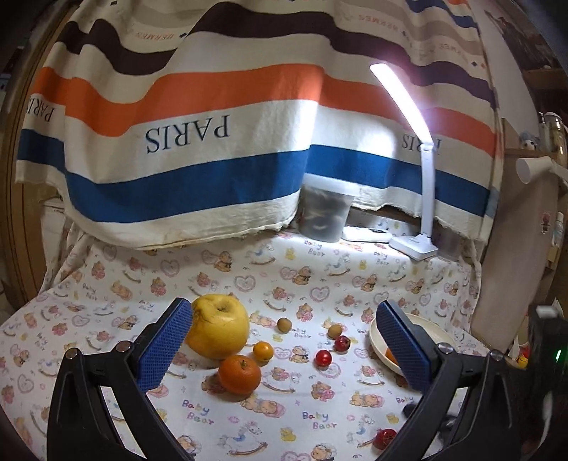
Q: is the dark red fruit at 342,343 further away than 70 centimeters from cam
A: no
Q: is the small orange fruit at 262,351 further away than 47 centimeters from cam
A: no
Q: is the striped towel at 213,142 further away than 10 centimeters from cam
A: yes
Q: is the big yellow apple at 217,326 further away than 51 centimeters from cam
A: no
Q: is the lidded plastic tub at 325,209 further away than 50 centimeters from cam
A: no
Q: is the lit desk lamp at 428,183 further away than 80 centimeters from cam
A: no
